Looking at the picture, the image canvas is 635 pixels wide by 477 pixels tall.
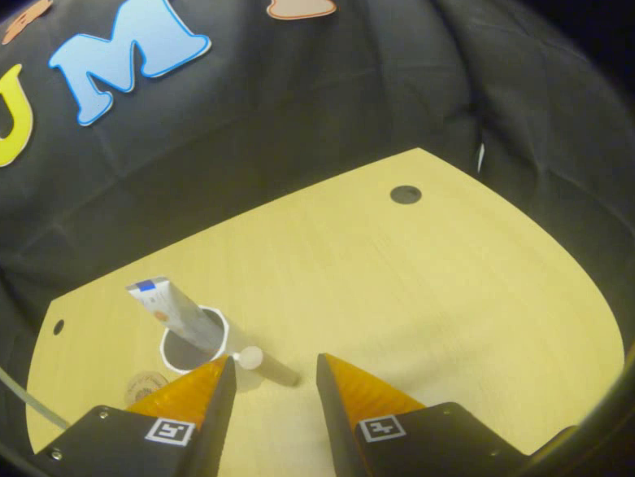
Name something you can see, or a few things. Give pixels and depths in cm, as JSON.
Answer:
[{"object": "coaster", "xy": [145, 386], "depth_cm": 25.3}, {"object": "toothpaste", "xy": [173, 310], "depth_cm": 19.0}, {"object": "table", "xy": [404, 289], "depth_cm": 30.9}, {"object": "cup", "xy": [192, 342], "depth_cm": 22.1}]

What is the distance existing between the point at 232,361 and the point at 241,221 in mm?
433

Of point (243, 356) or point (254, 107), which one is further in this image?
point (254, 107)

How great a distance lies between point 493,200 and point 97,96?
2.737 feet

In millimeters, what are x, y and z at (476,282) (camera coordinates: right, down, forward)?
(203, 60, 283)

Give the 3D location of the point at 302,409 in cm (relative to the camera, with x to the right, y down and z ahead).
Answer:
(-0.7, 19.8, 21.7)

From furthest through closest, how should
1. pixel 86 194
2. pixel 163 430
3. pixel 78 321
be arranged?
pixel 86 194, pixel 78 321, pixel 163 430

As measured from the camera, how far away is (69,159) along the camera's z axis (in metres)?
0.39

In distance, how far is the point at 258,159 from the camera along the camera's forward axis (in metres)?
0.54

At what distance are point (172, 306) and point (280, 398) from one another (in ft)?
0.53

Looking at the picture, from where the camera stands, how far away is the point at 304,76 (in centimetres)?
46.5

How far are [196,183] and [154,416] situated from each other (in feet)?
1.82

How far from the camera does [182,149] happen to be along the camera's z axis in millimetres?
472

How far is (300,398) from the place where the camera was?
0.23m

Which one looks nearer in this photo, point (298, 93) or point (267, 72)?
point (267, 72)

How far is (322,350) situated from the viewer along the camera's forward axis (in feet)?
0.89

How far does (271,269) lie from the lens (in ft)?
1.31

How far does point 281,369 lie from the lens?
19.7 cm
